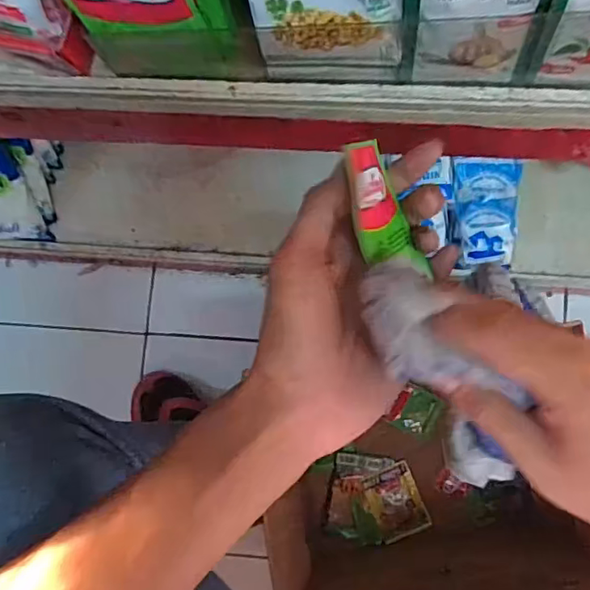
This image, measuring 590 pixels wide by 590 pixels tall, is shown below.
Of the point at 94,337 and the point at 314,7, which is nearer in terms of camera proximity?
the point at 314,7

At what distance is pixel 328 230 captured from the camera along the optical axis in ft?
0.856

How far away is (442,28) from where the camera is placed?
276 mm

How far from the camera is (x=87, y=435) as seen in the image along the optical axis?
1.158ft

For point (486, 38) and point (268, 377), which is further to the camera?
point (486, 38)

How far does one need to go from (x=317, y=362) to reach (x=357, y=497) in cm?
54.9

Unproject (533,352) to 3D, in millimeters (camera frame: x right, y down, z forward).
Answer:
(100, 25, 218)

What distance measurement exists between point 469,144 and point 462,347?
0.181 meters

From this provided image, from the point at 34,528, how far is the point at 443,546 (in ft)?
1.843

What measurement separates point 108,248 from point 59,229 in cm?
7.2

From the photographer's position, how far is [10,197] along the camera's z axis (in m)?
0.762

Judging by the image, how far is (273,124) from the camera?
1.193 ft

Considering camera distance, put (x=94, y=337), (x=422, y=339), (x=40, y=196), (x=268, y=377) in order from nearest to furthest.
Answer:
(x=422, y=339)
(x=268, y=377)
(x=40, y=196)
(x=94, y=337)

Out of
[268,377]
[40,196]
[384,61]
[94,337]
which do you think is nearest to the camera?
[268,377]

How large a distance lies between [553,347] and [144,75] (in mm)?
273

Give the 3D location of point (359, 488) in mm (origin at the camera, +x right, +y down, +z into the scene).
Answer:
(91, 268, 731)

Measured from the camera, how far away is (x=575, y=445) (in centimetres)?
22.3

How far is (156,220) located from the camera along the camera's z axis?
0.825m

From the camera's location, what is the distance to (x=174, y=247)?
817mm

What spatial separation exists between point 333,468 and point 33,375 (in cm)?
51.4

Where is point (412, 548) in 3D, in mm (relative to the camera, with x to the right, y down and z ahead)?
(160, 343, 703)

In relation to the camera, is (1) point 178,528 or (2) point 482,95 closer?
(1) point 178,528

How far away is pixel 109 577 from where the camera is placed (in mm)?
238
